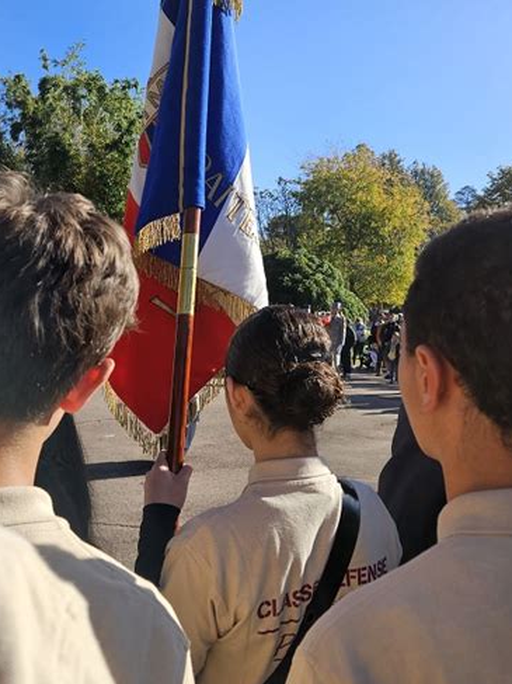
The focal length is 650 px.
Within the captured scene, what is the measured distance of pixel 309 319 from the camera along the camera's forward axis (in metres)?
1.87

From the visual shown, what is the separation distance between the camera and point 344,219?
29118 mm

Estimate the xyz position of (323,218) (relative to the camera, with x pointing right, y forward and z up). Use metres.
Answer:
(3.10, 29.68, 5.68)

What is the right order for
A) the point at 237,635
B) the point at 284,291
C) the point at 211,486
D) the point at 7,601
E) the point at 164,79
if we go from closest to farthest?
1. the point at 7,601
2. the point at 237,635
3. the point at 164,79
4. the point at 211,486
5. the point at 284,291

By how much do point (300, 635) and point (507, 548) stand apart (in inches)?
35.2

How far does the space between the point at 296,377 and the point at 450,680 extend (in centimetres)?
97

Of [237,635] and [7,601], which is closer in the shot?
[7,601]

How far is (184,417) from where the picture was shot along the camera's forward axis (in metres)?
2.55

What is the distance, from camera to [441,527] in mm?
981

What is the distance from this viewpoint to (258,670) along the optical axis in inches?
63.3

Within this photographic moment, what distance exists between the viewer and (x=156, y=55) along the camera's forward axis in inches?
142

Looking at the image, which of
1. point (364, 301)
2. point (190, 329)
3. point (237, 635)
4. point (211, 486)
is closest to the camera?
point (237, 635)

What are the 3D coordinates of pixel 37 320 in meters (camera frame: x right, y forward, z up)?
(-0.32, 0.96, 0.03)

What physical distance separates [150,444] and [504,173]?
119ft

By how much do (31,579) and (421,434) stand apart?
63cm

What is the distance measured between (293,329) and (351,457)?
7114mm

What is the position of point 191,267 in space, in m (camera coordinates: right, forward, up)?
(-0.26, 2.64, 0.30)

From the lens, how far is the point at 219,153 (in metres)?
3.42

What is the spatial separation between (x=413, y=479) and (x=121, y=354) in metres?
2.23

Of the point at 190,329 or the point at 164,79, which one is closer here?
the point at 190,329

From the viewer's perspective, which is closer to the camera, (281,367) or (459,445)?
(459,445)

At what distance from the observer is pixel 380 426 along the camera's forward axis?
10.8 meters

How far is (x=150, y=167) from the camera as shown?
3.24 meters
